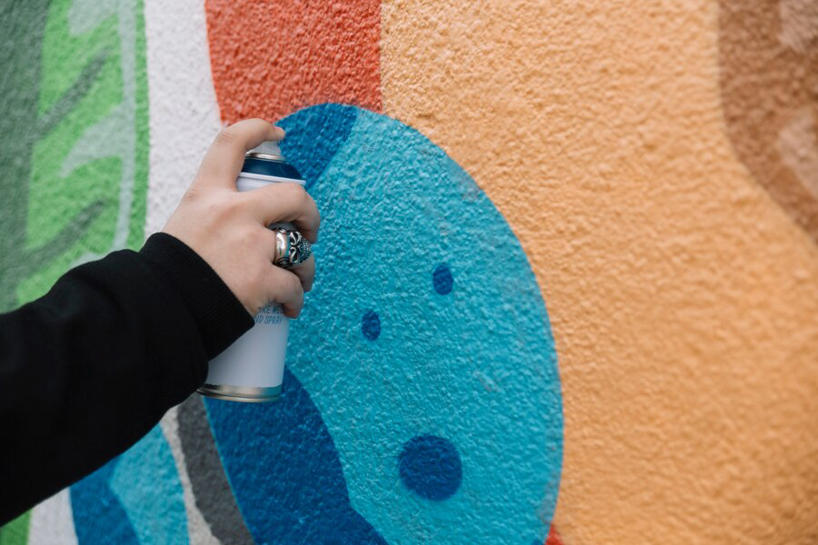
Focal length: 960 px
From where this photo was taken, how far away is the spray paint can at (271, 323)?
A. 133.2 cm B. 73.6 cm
B.
